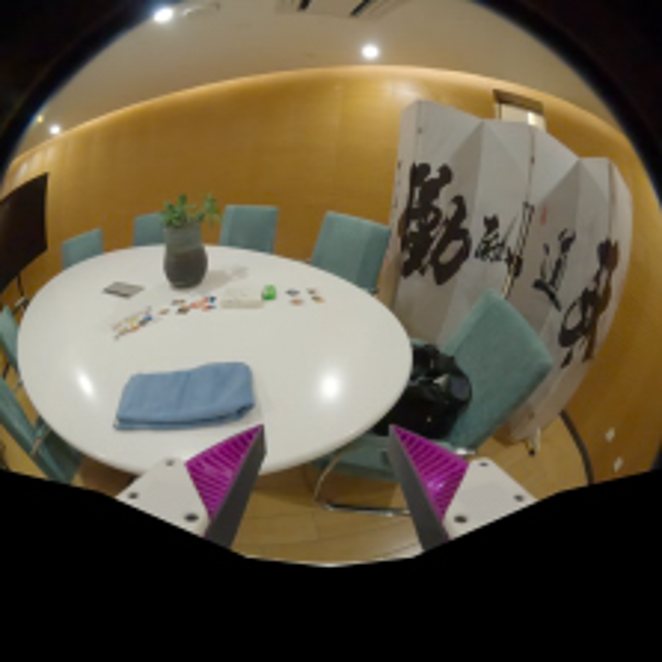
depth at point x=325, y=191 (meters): 2.61
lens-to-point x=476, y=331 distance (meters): 0.88
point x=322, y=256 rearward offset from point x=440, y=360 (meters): 0.74
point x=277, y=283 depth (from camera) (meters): 1.09
